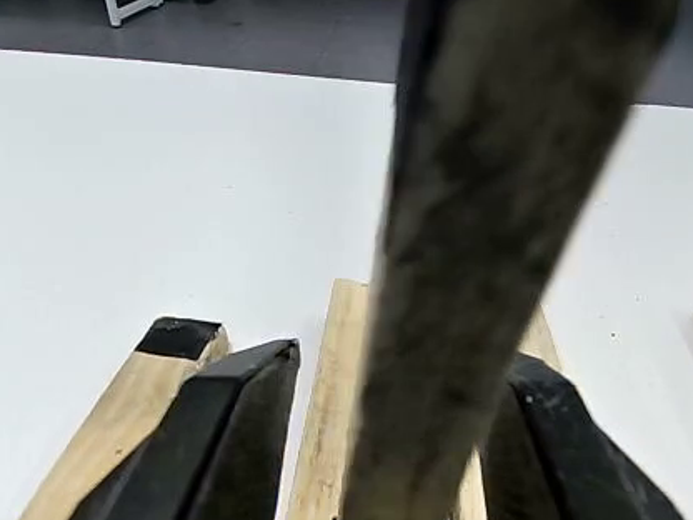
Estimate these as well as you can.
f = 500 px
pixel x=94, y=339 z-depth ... 21.4 cm
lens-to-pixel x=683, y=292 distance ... 23.6 cm
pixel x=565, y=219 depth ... 5.3 cm
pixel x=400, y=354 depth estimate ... 6.0 cm
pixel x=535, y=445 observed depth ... 6.0 cm
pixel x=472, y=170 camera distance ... 5.1 cm
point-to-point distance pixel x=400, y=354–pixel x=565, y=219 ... 2.4 cm
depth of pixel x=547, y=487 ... 5.6 cm
